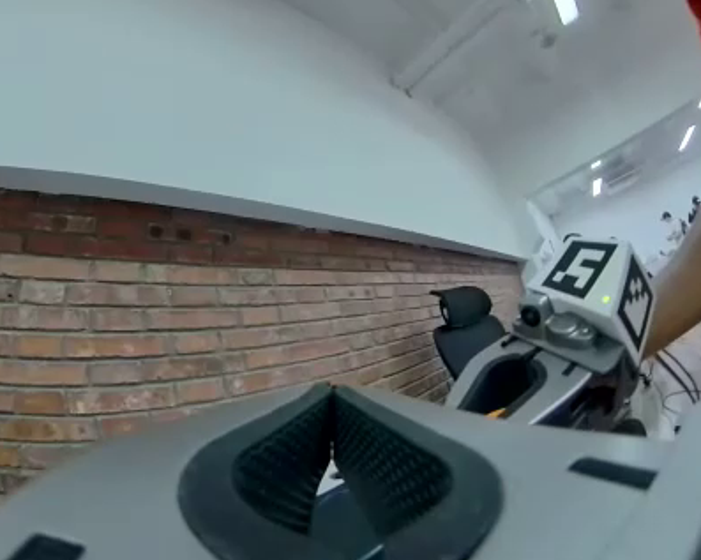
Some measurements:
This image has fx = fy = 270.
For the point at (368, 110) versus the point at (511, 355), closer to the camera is the point at (511, 355).
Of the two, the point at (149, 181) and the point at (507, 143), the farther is the point at (507, 143).
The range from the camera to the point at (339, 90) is 1.210 m.
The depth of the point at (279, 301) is 0.789 m.
